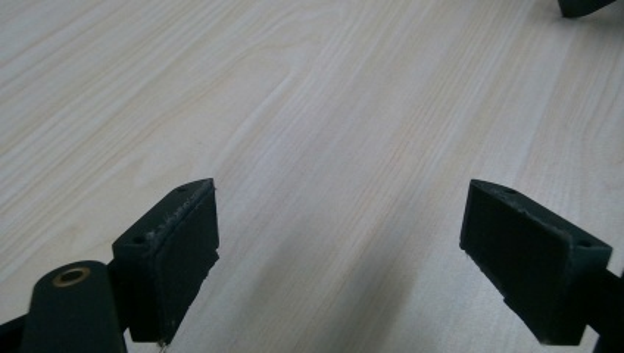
Question: For the log: distance between point (250, 294) and point (343, 181), in centimeters?
Answer: 6.2 centimetres.

Question: What's the distance to point (561, 253) from the camera position, in centimeters?
Answer: 6.4 centimetres.

Question: Tell me the distance between point (561, 253) and point (284, 36). (Unit: centimeters)
Answer: 17.0 centimetres.

Question: How far into the scene is point (250, 294), counting from the camera, in centimeters?
Answer: 12.7 centimetres.

Question: How far into the scene is point (158, 61), counting from the camera, in centimeters?
Answer: 17.9 centimetres.

Question: Range to point (105, 122), in centimeters?
Answer: 16.2 centimetres.

Question: Where along the depth axis is point (284, 36), counting from the camera, in centimeters?
Answer: 18.6 centimetres.

